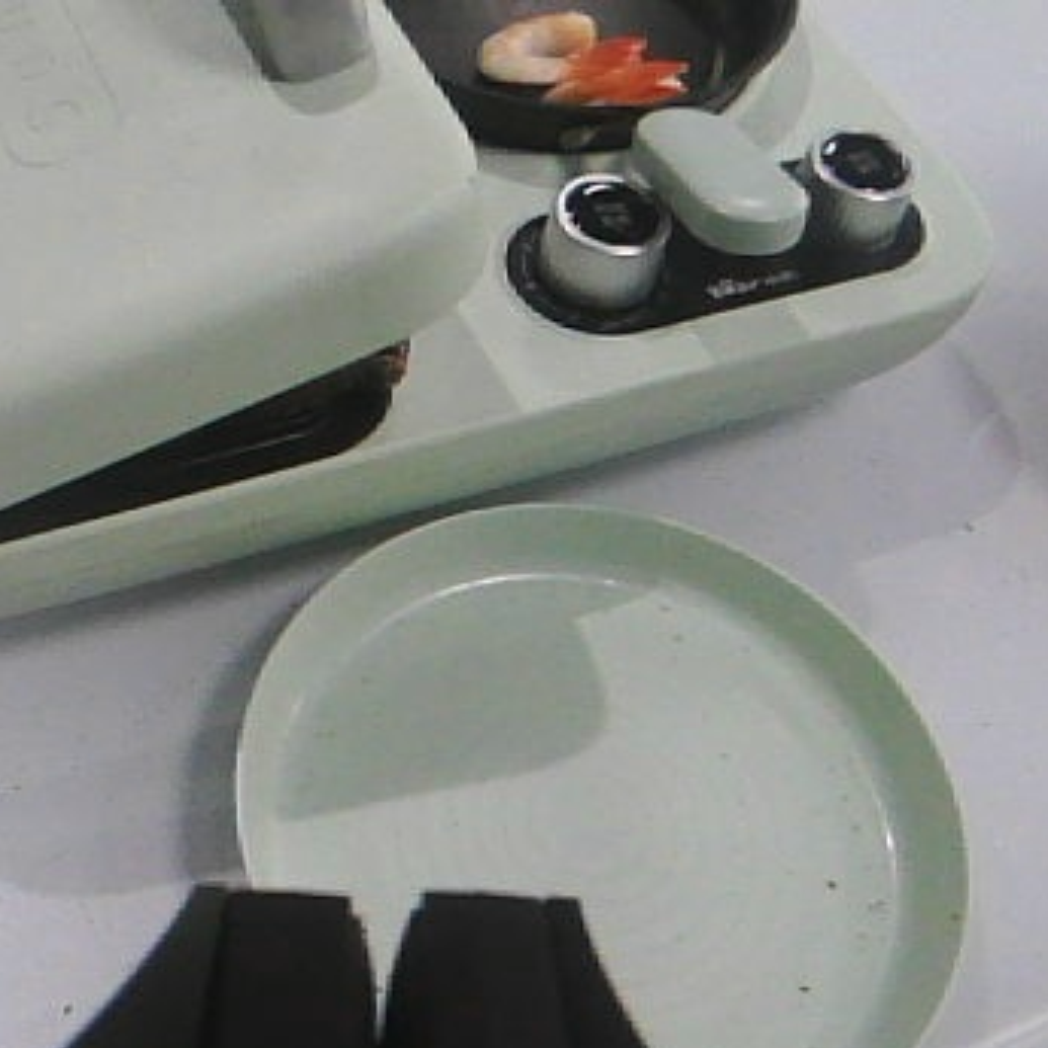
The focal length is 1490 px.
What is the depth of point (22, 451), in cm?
32.4
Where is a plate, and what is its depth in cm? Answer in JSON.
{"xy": [539, 700], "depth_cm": 40.6}
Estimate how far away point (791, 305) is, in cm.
42.5
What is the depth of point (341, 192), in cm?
32.6
